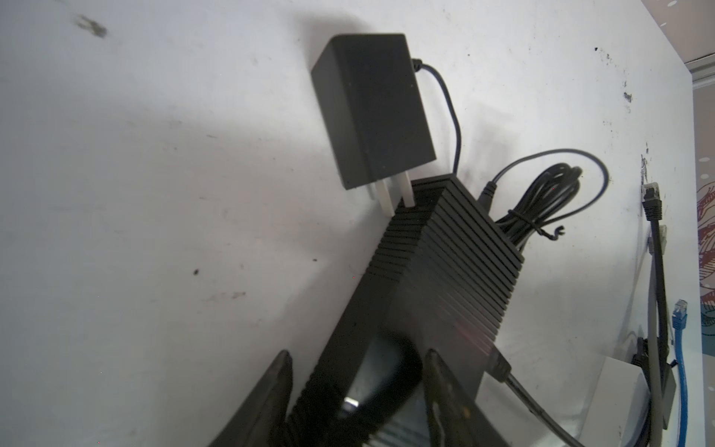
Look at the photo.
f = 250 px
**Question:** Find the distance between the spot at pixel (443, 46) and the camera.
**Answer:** about 14.4 cm

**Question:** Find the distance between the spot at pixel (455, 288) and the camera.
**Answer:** about 10.5 cm

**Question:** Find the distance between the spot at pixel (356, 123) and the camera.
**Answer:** about 9.2 cm

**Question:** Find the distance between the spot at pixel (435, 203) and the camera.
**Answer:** about 10.3 cm

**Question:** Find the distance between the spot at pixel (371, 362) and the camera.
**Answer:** about 8.6 cm

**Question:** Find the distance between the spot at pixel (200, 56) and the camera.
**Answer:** about 8.6 cm

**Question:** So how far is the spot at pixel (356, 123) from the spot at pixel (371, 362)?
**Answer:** about 7.9 cm

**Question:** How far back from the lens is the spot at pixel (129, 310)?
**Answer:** about 7.6 cm

